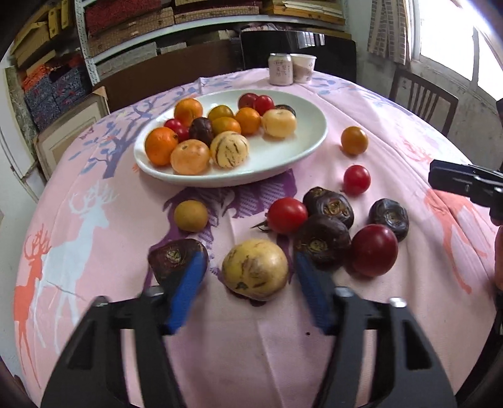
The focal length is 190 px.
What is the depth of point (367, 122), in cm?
27.1
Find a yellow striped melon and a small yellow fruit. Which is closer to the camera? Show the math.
Yellow striped melon: pixel (255, 270), depth ≈ 10.2 cm
Small yellow fruit: pixel (191, 216), depth ≈ 15.0 cm
Compare the depths: 10.2 < 15.0
Closer to the camera: yellow striped melon
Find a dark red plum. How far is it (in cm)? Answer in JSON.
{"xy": [373, 250], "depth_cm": 10.6}
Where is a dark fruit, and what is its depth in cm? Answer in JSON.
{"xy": [171, 259], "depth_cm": 12.3}
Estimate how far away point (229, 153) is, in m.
0.182
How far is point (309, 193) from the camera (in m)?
0.156
